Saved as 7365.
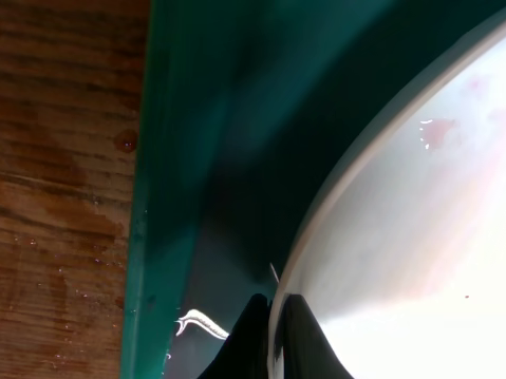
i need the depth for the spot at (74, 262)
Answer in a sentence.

The distance from the camera to the spot at (74, 262) comes out to 10.3 centimeters.

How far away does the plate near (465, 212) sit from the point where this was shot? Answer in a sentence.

Seen from the camera, the plate near (465, 212) lies at a depth of 8.7 centimeters.

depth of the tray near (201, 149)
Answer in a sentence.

Relative to the camera, the tray near (201, 149) sits at a depth of 8.0 centimeters.

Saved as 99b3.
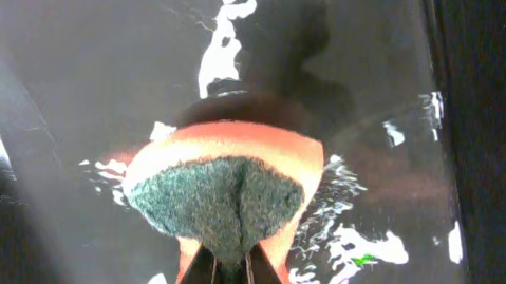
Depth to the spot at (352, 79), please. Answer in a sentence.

The range from the camera to the spot at (352, 79) is 11.5 centimeters.

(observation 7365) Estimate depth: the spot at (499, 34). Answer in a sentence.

The distance from the camera to the spot at (499, 34) is 6.6 centimeters.

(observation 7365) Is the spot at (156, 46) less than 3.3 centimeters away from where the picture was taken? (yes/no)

No.

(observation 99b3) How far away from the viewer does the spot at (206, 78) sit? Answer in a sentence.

The camera depth at the spot at (206, 78) is 11.8 centimeters.

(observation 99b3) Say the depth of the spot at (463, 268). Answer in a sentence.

Seen from the camera, the spot at (463, 268) lies at a depth of 13.6 centimeters.

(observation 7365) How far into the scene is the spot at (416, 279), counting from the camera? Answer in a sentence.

The z-distance from the camera to the spot at (416, 279) is 9.7 centimeters.

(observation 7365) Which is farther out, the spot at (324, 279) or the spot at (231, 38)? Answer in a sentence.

Of the spot at (324, 279) and the spot at (231, 38), the one with the larger depth is the spot at (324, 279).

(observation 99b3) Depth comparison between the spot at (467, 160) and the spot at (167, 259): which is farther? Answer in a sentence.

Out of the spot at (467, 160) and the spot at (167, 259), the one further from the camera is the spot at (167, 259).

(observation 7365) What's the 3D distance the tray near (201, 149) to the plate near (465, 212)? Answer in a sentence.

The vector from the tray near (201, 149) to the plate near (465, 212) has a length of 7.0 centimeters.

